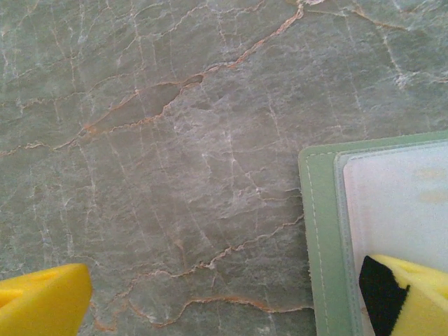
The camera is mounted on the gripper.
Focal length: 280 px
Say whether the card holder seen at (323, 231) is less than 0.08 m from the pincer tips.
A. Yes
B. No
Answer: A. Yes
